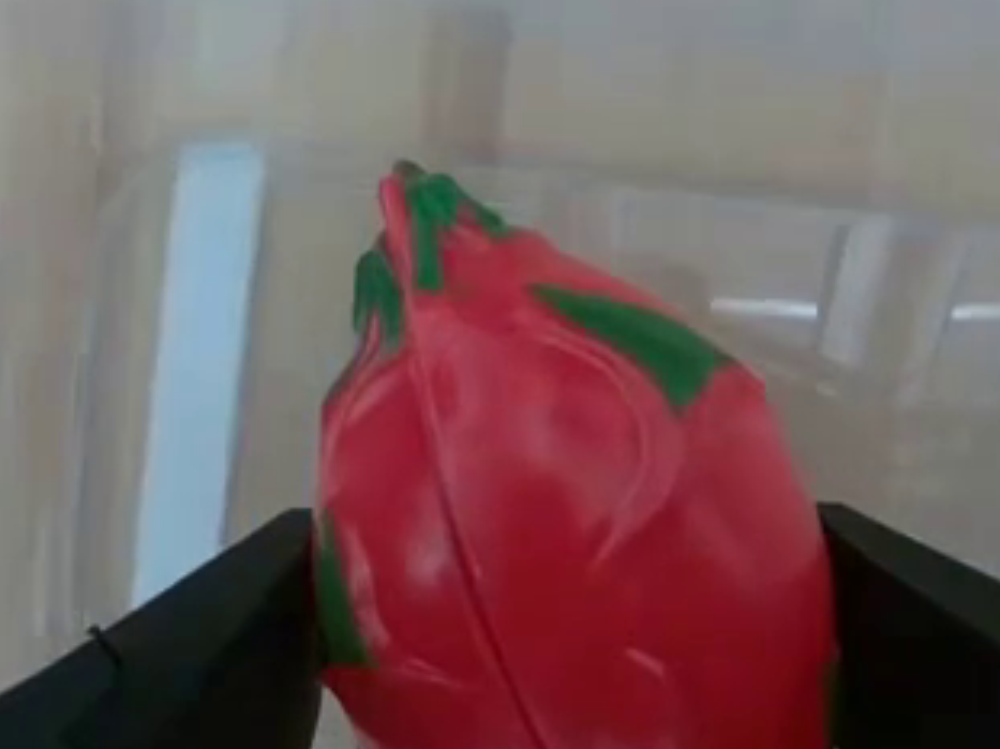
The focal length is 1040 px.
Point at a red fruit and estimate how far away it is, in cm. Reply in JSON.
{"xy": [573, 560], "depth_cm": 7.7}
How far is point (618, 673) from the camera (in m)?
0.077
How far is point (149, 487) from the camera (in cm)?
14.3
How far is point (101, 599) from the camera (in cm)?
14.5
